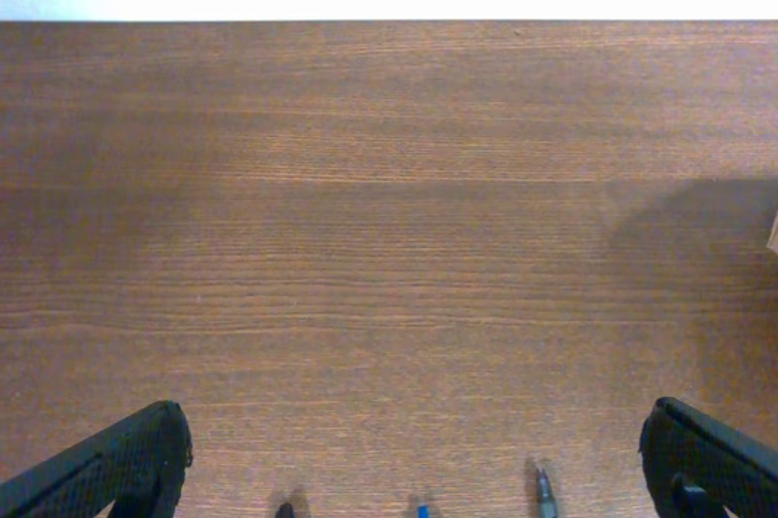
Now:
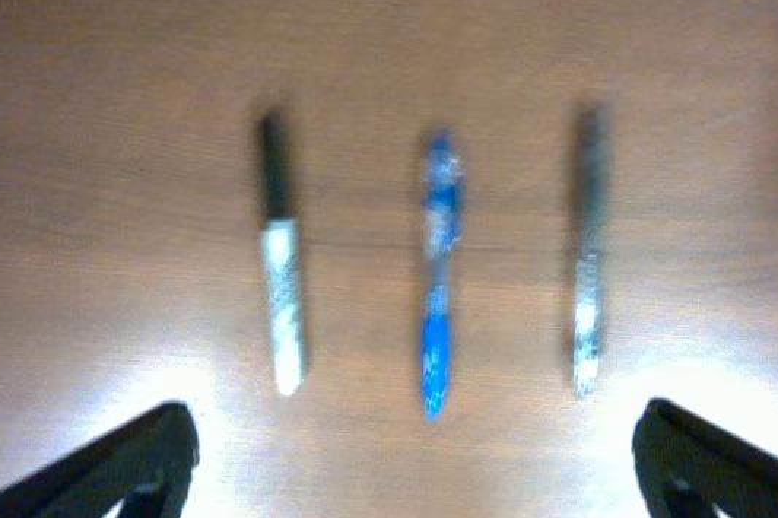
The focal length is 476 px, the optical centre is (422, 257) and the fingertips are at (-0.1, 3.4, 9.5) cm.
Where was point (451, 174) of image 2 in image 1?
out of view
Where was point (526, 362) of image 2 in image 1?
out of view
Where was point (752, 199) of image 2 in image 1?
out of view
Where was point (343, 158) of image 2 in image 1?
out of view
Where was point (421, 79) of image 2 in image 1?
[403, 465]
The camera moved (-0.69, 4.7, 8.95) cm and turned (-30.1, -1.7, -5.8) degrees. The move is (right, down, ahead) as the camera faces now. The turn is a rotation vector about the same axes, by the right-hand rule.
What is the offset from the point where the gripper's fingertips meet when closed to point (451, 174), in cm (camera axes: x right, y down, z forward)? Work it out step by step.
Same point in image 1: out of view, so can't triangulate
Estimated depth ≈ 22.7 cm
Right of the camera = (x - centre x) · depth / focal length = (451 - 422) · 22.7 / 476 = 1.4 cm
Down from the camera = (y - centre y) · depth / focal length = (174 - 257) · 22.7 / 476 = -4.0 cm
Offset = (right, down, depth) - fingertips = (1.4, -4.0, 22.7) - (-0.1, 3.4, 9.5) = (1.5, -7.4, 13.2) cm
Is that point where the fingertips would close? no
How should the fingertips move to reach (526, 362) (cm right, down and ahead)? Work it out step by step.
Same point in image 1: out of view, so can't triangulate
Estimated depth ≈ 24.8 cm
Right of the camera = (x - centre x) · depth / focal length = (526 - 422) · 24.8 / 476 = 5.4 cm
Down from the camera = (y - centre y) · depth / focal length = (362 - 257) · 24.8 / 476 = 5.5 cm
Offset = (right, down, depth) - fingertips = (5.4, 5.5, 24.8) - (-0.1, 3.4, 9.5) = (5.5, 2.1, 15.3) cm
Is that point where the fingertips would close? no
